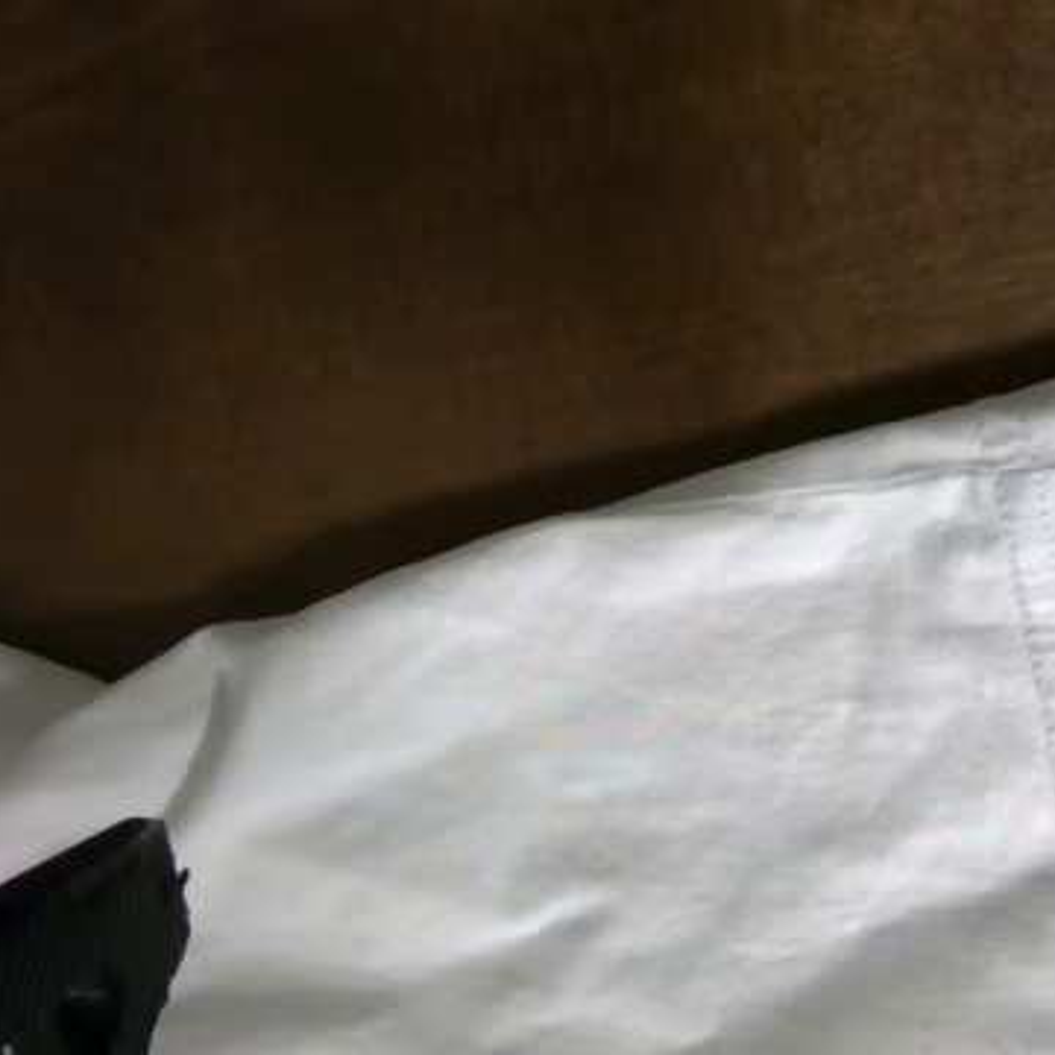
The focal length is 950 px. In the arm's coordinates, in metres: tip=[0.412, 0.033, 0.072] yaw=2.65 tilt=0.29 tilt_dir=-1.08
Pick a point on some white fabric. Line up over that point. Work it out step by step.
White fabric: at (654, 786)
Where the gripper would land: (731, 611)
Error right in the image ≈ -0.014 m
Error up in the image ≈ -0.038 m
Image right, in the arm's axes = (cos(yaw), sin(yaw)) = (cos(2.65), sin(2.65)) = (-0.882, 0.472)
Image up, in the arm's axes = (-sin(yaw), cos(yaw)) = (-0.472, -0.882)
Move = error right × image right + error up × image up = -0.014 × (-0.882, 0.472) + (-0.038) × (-0.472, -0.882) = (0.030, 0.027) m
New position = tip + move = (0.412, 0.033) + (0.030, 0.027) = (0.442, 0.060) m
Distance to move = √(0.030² + 0.027²) = 0.040 m
Lined up already (within 0.02 m)? 0.040 ≥ 0.02, so no
